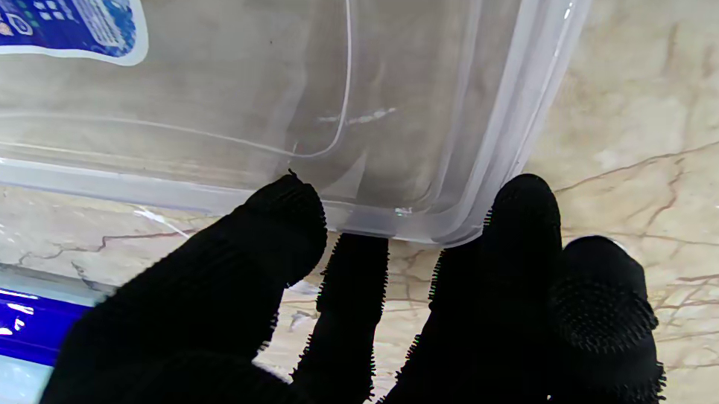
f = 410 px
In this picture, how far from the camera is the point at (337, 95) (centimetres)? Use a full sentence. Seen from the camera, the point at (337, 95) lies at a depth of 10.3 centimeters.
In this picture, how far from the camera is the point at (459, 214) (centimetres)? Use a full sentence. Seen from the camera, the point at (459, 214) lies at a depth of 12.1 centimeters.
In this picture, how far from the camera is the point at (643, 99) (centimetres)? Use a full sentence. Seen from the camera, the point at (643, 99) lies at a depth of 8.4 centimeters.
In this picture, how far from the camera is the point at (110, 40) (centimetres)? Use a full sentence. Seen from the camera, the point at (110, 40) lies at a depth of 10.6 centimeters.
In this picture, how far from the camera is the point at (175, 42) (centimetres)? Use a full sentence. Seen from the camera, the point at (175, 42) lies at a depth of 10.2 centimeters.
